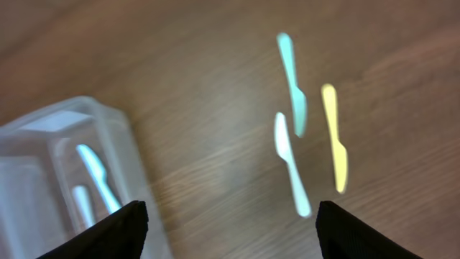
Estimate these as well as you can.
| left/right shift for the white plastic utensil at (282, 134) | 3.5 in to the right |
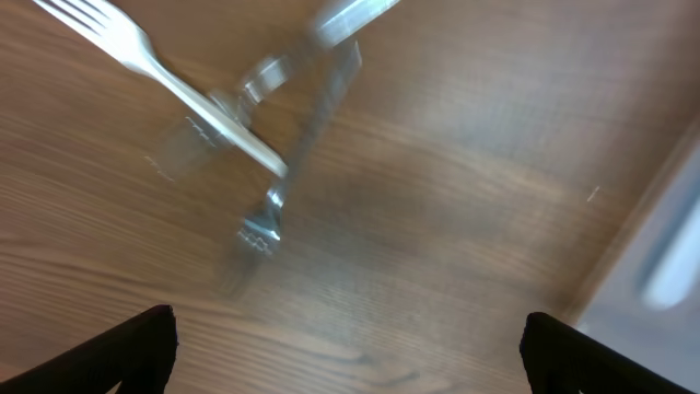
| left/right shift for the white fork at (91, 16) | 6.4 in to the left |
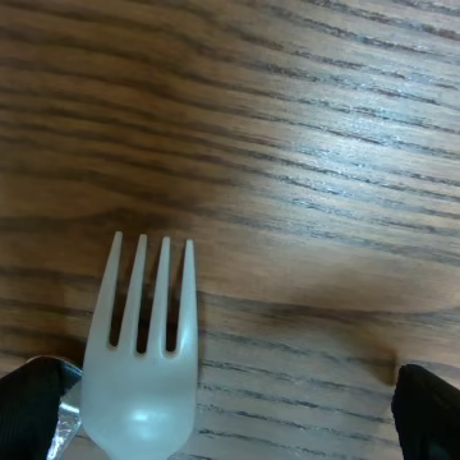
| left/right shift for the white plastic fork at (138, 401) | 0.7 in to the left |
